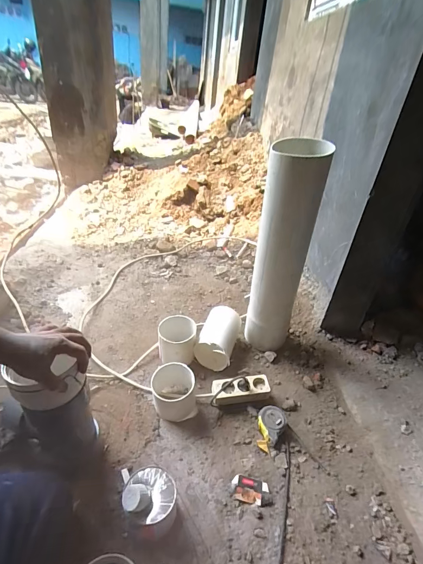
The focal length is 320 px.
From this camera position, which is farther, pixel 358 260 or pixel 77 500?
pixel 358 260

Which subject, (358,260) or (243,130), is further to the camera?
(243,130)

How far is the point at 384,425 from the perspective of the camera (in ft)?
2.72

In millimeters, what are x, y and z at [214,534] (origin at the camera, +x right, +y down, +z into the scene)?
(6, 509, 649)

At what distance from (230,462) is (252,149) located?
67.42 inches

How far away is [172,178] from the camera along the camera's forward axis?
2078 millimetres

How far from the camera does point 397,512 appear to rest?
69.2 cm

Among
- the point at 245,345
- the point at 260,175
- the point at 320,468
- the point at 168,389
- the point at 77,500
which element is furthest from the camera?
the point at 260,175

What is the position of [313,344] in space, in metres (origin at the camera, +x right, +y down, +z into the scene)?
(0.353, 0.215, 1.120)

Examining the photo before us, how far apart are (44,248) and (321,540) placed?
152.2 centimetres

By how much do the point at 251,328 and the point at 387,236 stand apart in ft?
1.64

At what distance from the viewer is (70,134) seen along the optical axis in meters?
2.19

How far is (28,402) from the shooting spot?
57.2cm

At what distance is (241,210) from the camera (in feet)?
6.00

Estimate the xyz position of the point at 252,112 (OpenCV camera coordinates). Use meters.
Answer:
(0.299, -1.236, 2.351)

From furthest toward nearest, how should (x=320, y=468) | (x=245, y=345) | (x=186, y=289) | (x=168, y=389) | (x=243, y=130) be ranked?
(x=243, y=130), (x=186, y=289), (x=245, y=345), (x=168, y=389), (x=320, y=468)

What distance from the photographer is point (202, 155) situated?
2098 millimetres

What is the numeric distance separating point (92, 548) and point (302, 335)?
2.792ft

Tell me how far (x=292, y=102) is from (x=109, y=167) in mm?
1289

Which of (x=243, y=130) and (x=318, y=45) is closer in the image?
(x=318, y=45)

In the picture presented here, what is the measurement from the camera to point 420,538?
0.63m

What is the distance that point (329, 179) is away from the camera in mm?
1062

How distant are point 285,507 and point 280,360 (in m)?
0.45
